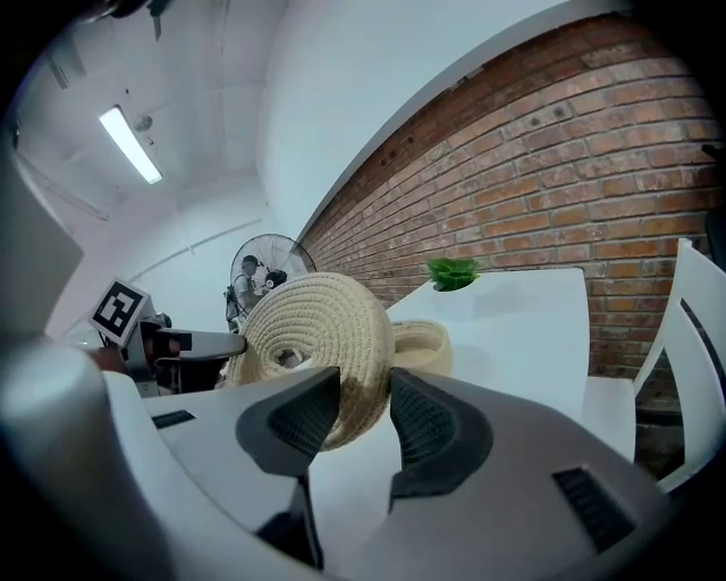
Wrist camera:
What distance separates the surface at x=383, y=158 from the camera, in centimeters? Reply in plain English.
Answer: By my estimate, the surface at x=383, y=158 is 73.2 cm from the camera.
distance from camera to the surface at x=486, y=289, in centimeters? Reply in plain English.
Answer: The picture puts the surface at x=486, y=289 at a depth of 48.0 cm.
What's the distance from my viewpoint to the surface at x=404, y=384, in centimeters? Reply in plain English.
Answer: Seen from the camera, the surface at x=404, y=384 lies at a depth of 8.8 cm.
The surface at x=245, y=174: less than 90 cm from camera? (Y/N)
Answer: N
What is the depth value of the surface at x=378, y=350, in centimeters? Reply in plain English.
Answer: The surface at x=378, y=350 is at a depth of 10.9 cm.
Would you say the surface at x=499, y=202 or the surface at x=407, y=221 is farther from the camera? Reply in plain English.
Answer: Ranking the surface at x=499, y=202 and the surface at x=407, y=221 by depth, the farther comes out as the surface at x=407, y=221.
